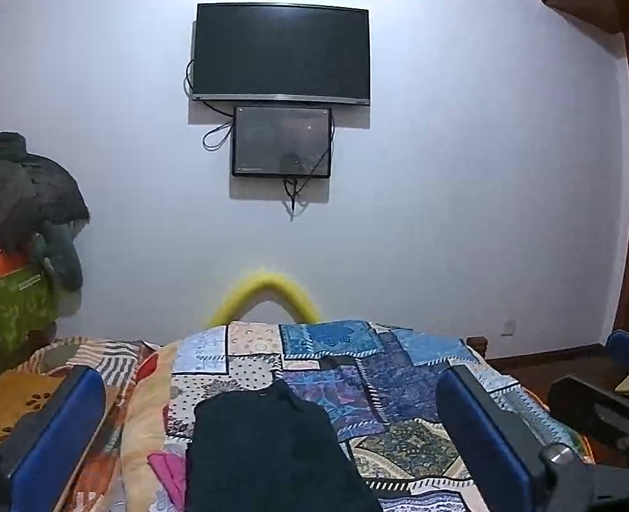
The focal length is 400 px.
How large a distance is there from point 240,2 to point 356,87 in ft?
1.982

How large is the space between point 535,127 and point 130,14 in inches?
78.86

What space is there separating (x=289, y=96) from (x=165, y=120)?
1.716 feet

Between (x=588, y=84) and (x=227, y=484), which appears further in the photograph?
(x=588, y=84)

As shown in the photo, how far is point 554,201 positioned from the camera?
72.49 inches

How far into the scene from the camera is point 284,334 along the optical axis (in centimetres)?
97.7

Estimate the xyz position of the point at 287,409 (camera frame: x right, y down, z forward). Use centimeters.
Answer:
(-3.9, 24.3, 59.8)

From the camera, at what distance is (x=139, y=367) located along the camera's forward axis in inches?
36.05

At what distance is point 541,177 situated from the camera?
1.802 meters

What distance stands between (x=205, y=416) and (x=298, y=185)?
1.208 m

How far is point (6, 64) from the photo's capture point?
1319 millimetres

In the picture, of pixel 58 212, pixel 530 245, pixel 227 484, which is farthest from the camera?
pixel 530 245

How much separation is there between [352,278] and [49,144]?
1.509 metres

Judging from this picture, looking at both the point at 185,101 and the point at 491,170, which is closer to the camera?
the point at 185,101

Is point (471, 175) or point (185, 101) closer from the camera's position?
point (185, 101)

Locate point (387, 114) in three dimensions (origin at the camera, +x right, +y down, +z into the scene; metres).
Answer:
(0.324, -0.606, 1.633)

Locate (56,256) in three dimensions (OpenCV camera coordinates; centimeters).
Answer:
(-107.3, 0.1, 141.7)

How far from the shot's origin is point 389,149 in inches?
65.66

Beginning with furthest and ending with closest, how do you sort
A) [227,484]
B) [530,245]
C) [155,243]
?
[530,245], [155,243], [227,484]

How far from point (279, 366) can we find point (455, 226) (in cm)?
123.1

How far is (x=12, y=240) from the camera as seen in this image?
46.04 inches

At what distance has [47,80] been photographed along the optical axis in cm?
138.2

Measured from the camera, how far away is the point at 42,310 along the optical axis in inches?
54.83
